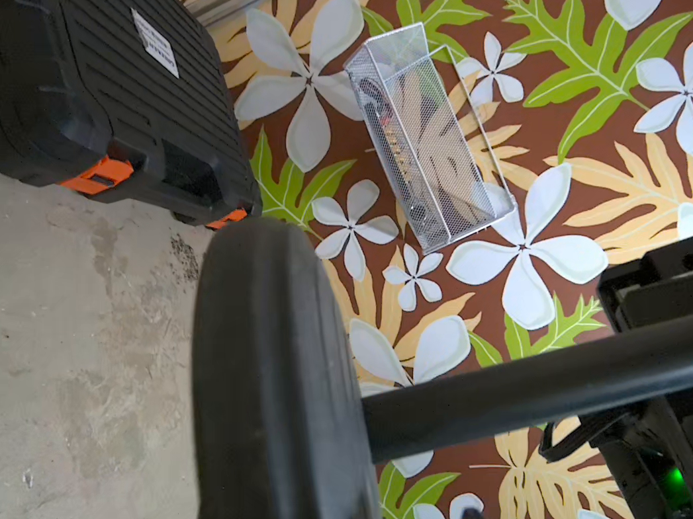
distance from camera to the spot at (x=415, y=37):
62.6 cm
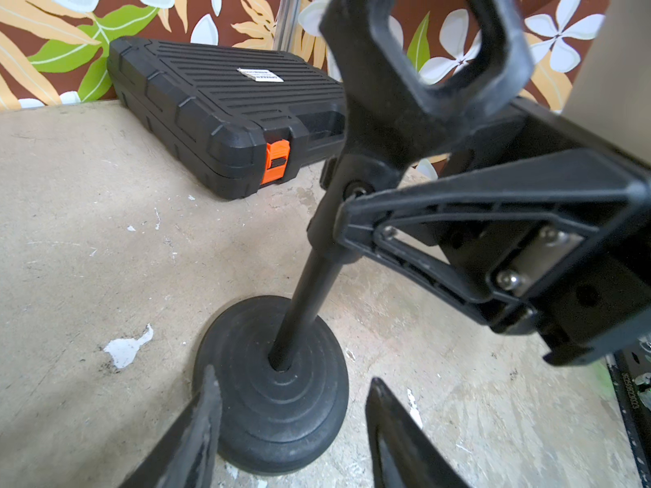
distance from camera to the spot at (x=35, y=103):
32.8 cm
